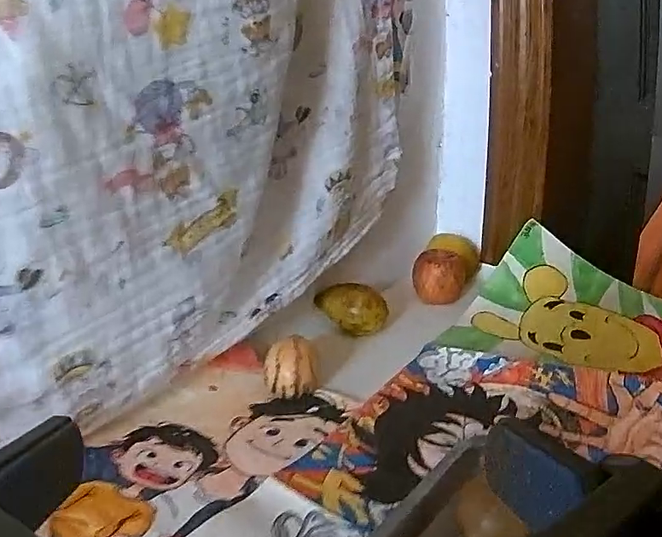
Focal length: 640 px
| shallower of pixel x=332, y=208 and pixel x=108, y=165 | pixel x=108, y=165 |
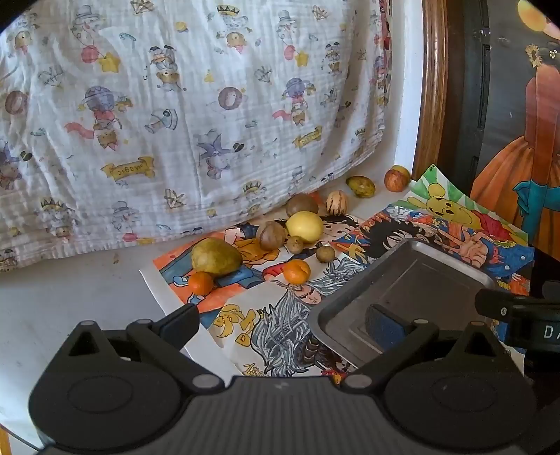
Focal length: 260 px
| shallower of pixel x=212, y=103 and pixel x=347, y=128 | pixel x=212, y=103 |
